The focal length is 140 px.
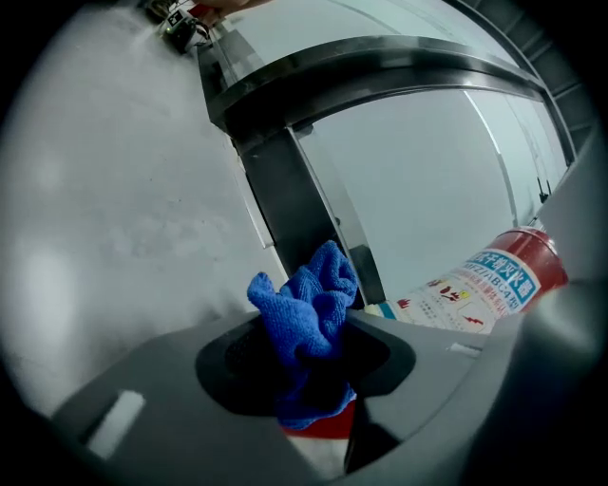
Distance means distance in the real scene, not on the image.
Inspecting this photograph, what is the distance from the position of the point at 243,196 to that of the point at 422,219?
453mm

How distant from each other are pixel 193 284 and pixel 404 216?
437mm

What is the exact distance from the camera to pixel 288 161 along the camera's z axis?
331 mm

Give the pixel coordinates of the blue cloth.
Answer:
[307, 308]

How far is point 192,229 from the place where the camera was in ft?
0.531

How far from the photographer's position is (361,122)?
29.7cm

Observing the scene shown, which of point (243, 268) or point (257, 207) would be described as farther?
point (257, 207)

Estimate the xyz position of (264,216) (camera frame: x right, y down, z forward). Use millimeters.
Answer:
(-101, -66, 362)

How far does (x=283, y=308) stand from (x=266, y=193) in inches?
12.99

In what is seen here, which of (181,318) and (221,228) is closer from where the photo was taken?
(181,318)

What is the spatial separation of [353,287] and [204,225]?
20.9 cm

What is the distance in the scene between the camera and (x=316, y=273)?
0.102 meters

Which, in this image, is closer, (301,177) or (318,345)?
(318,345)

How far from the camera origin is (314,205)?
1.101 feet

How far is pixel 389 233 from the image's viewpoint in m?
0.330

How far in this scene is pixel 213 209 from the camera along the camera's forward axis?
211 millimetres

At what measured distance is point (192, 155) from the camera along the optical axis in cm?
19.2

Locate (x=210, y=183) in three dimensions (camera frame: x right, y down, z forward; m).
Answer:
(-0.167, -0.106, 0.221)
